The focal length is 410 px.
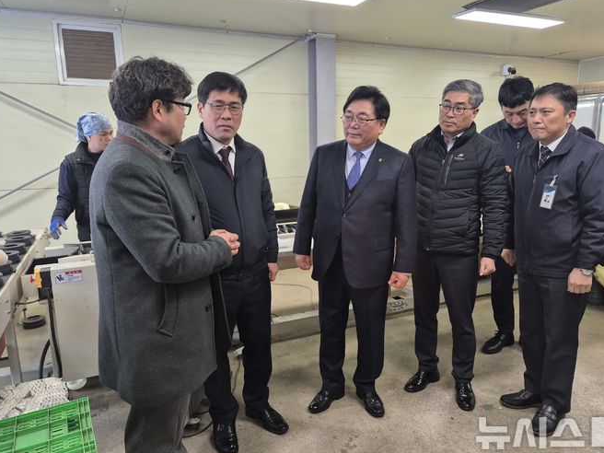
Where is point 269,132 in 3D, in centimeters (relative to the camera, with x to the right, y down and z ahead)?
(-42, -121, 529)

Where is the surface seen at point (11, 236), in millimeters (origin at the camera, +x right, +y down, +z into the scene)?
(-1808, 60, 2577)

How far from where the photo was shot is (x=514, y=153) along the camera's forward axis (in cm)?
288

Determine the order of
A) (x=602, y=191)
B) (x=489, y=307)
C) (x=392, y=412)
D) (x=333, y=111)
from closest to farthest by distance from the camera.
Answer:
(x=602, y=191) → (x=392, y=412) → (x=489, y=307) → (x=333, y=111)

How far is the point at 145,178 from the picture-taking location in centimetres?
115

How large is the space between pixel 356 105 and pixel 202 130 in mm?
755

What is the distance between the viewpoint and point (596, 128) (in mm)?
5974

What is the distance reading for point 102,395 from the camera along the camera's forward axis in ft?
8.14

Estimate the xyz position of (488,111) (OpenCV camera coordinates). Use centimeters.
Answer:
(310, -191, 681)

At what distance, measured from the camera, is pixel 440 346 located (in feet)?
9.94

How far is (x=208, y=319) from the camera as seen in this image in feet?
4.53

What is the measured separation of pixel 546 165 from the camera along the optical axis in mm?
1983

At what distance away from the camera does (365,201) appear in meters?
2.02

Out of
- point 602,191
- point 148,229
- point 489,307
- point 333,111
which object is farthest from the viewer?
point 333,111

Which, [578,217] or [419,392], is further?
[419,392]

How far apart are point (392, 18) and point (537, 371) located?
3.93 meters

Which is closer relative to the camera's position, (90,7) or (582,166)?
(582,166)

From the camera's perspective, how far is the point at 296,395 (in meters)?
2.45

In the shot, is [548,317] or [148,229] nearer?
[148,229]

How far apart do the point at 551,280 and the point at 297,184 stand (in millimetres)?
3892

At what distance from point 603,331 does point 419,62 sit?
4383 millimetres

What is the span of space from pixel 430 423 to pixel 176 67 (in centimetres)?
207

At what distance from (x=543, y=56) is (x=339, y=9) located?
4728 mm
